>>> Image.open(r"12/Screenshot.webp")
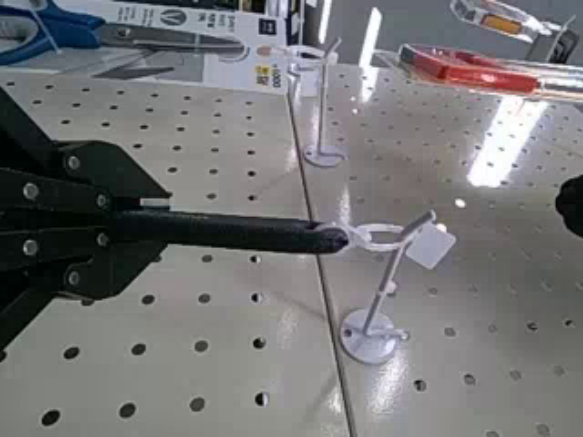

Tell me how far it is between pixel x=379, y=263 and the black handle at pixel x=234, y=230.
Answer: Roughly 6.1 inches.
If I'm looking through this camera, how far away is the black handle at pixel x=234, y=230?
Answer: The camera is 4.9 inches from the black handle at pixel x=234, y=230.
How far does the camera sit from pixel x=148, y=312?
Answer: Close to 8.4 inches.
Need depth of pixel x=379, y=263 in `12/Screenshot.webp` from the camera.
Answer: 10.1 inches from the camera.
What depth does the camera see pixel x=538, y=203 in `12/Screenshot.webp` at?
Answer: I'd estimate 13.1 inches.
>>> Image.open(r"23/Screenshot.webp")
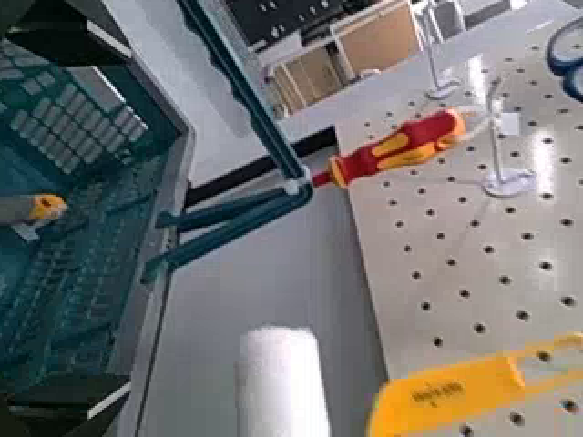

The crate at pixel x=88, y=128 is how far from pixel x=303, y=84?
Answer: Roughly 196.1 inches in a straight line.
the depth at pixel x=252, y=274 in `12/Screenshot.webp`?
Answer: Pixel x=252, y=274 in `12/Screenshot.webp` sits about 9.4 inches away.
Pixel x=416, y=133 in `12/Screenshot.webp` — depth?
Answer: I'd say 15.5 inches.
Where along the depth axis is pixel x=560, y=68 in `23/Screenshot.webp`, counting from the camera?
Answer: Maybe 9.5 inches.
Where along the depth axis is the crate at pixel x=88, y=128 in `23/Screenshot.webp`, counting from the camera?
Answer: I'd estimate 14.9 inches.
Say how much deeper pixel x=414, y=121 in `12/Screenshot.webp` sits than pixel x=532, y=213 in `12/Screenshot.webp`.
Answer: Estimated 3.7 inches.
